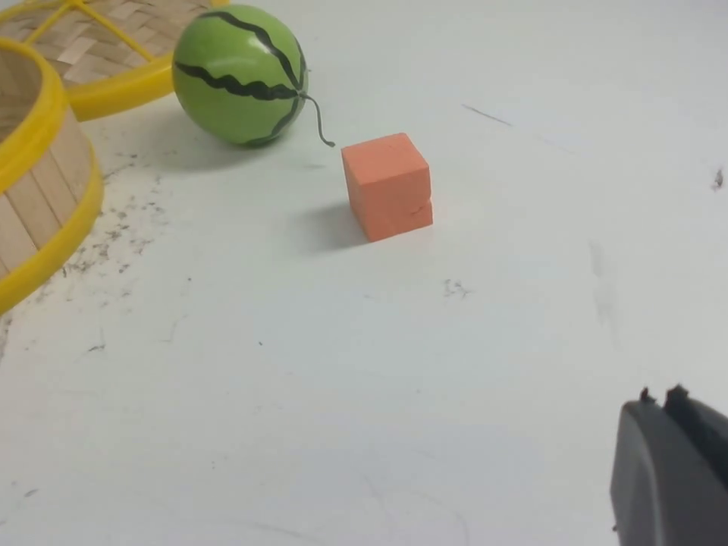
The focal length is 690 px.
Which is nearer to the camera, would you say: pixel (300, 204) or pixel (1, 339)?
Pixel (1, 339), by the look of it.
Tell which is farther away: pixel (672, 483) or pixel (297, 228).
It would be pixel (297, 228).
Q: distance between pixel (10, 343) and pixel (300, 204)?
roughly 15.5 centimetres
